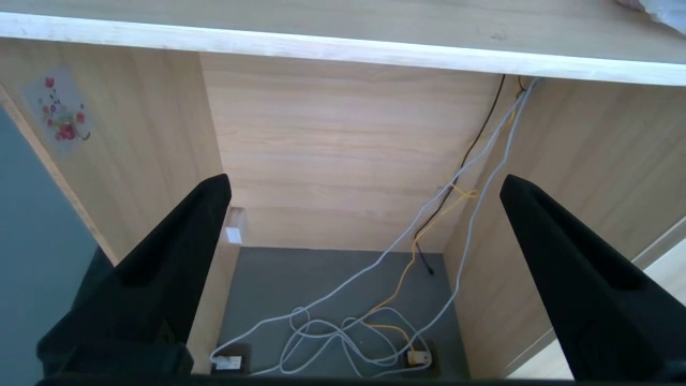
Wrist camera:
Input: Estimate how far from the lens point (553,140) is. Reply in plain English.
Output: Relative to the camera, point (553,140) sits at a depth of 68.2 centimeters.
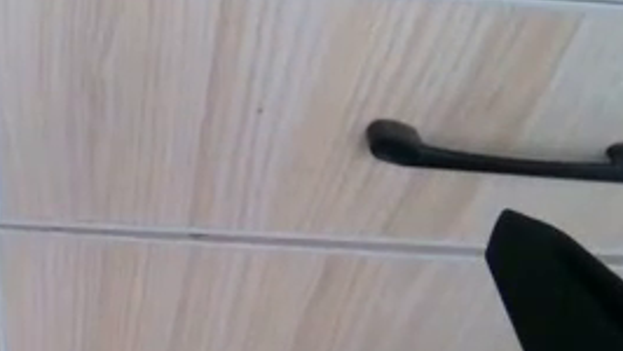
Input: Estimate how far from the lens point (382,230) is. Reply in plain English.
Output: Relative to the camera, point (382,230) sits at a depth of 39.7 centimeters.
